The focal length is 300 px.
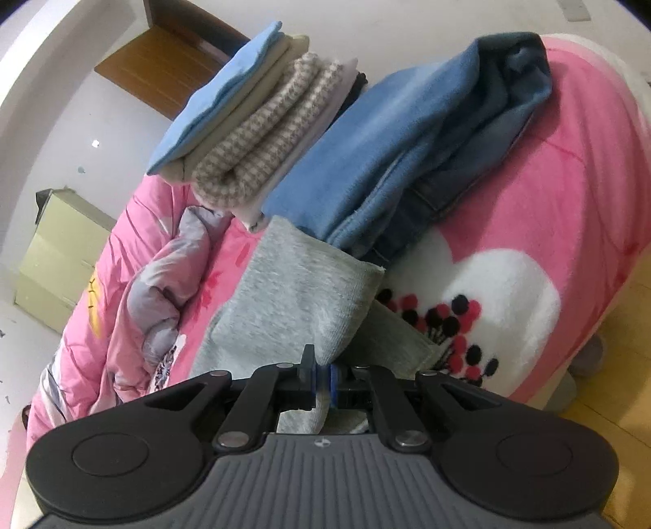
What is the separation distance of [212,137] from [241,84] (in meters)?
0.07

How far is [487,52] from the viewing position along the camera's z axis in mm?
129

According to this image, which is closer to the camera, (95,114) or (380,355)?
(380,355)

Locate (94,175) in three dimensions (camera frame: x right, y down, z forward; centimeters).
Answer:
(-203.8, -91.7, 203.0)

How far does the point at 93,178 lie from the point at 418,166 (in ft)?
9.65

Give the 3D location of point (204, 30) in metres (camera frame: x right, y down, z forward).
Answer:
(-1.016, -2.128, 1.801)

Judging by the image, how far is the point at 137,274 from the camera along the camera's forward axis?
0.58 meters

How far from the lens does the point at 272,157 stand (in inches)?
12.74

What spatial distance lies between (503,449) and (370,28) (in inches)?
58.36

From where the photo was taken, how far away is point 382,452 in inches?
2.14

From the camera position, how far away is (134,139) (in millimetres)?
2062

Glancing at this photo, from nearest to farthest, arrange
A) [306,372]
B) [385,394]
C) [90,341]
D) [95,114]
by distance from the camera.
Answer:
[385,394], [306,372], [90,341], [95,114]

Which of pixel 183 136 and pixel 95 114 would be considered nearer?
pixel 183 136

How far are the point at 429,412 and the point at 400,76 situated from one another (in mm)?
316

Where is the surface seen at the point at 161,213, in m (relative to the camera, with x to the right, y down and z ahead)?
(-0.413, -0.166, 0.688)

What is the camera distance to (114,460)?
1.66 inches

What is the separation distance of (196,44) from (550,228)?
3.05 meters

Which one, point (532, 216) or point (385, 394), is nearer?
point (385, 394)

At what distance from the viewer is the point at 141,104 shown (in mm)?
1938

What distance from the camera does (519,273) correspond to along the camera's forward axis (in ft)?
0.47

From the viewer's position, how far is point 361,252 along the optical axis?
0.15m

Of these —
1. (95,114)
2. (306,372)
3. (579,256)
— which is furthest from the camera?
(95,114)
